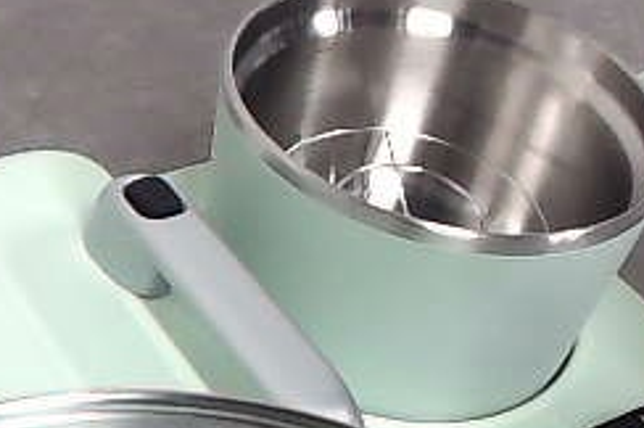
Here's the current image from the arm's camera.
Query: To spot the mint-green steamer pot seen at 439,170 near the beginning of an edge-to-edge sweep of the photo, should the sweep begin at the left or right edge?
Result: Right
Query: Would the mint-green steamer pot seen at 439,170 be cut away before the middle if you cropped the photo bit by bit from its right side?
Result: Yes
